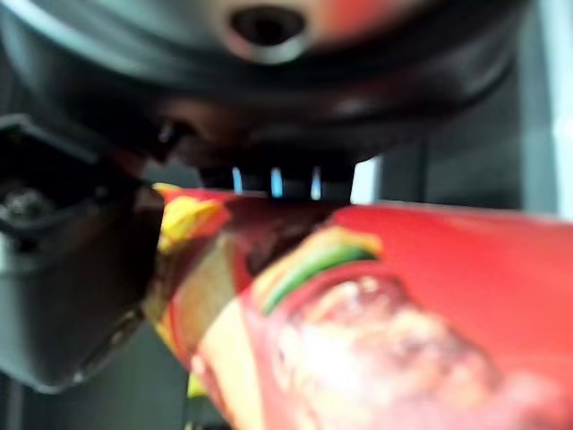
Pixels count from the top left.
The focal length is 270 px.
### From the camera, how far is the spot at pixel [391, 241]?
6.1 cm from the camera.

### From the camera, how far is the spot at pixel [378, 148]?
7.0 cm from the camera.

### From the camera, how far is the spot at pixel [94, 219]?
7.2 cm from the camera.

### From the camera, how far is the spot at pixel [230, 321]?
7.0 cm from the camera.

### From the camera, how far is the spot at pixel [252, 221]?
8.3 cm from the camera.

### From the camera, how far is the spot at pixel [221, 371]?
7.0 cm from the camera.

